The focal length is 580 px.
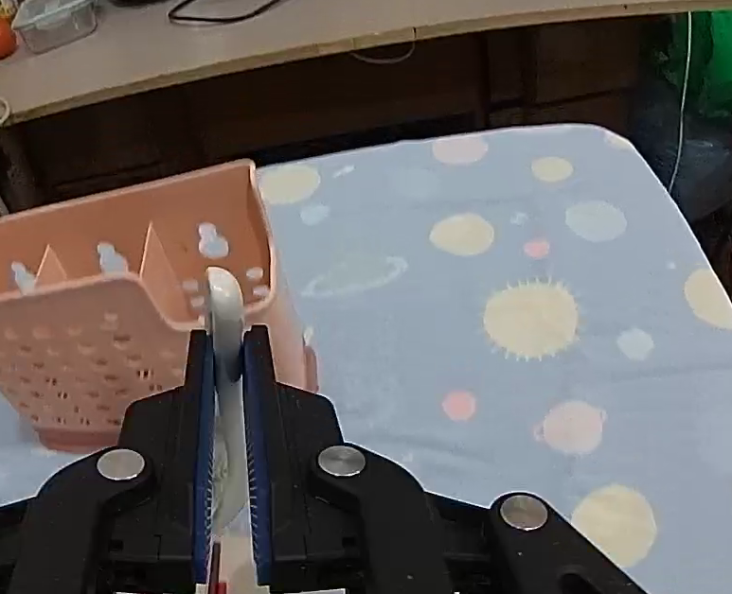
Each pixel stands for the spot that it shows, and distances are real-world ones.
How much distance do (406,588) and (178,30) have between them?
811 mm

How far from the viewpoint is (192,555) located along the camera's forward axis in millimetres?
68

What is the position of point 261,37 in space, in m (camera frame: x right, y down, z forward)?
(-0.119, -0.315, 0.656)

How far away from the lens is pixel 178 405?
9.4cm

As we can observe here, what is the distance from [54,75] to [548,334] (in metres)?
0.723

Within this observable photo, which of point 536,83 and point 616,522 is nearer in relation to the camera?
point 616,522

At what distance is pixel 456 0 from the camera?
0.667 meters

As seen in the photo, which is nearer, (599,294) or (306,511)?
(306,511)

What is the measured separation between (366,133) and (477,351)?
24.26 inches

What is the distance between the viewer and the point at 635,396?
314 millimetres

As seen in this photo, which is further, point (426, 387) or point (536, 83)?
point (536, 83)

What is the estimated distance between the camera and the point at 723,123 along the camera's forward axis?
0.850 meters

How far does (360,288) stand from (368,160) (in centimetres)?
15.3

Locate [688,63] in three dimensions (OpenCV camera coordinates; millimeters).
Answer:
(547, -338, 797)

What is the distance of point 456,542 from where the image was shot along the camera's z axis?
0.254 feet

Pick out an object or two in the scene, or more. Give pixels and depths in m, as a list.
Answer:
- pink perforated utensil basket (82, 345): 0.259 m
- white ceramic spoon (224, 317): 0.114 m
- blue dotted tablecloth (556, 326): 0.357 m

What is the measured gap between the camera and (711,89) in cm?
79.1

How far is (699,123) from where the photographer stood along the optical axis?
0.868 m
